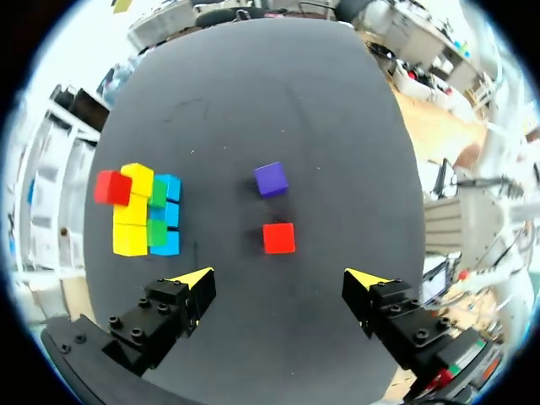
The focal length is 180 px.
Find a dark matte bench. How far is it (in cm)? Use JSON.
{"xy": [295, 101], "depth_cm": 23.6}
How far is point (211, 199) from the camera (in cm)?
21.5
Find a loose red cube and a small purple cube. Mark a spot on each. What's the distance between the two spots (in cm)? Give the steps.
Loose red cube: pixel (278, 239), depth ≈ 17.6 cm
Small purple cube: pixel (270, 179), depth ≈ 18.6 cm
Gap in the image plane ≈ 6.2 cm
Depth gap = 18.6 − 17.6 = 1.0 cm
Total distance = √(gap in the image plane² + depth gap²) = √(6.2² + 1.0²) = 6.3 cm
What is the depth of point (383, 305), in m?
0.060
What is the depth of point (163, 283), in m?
0.070
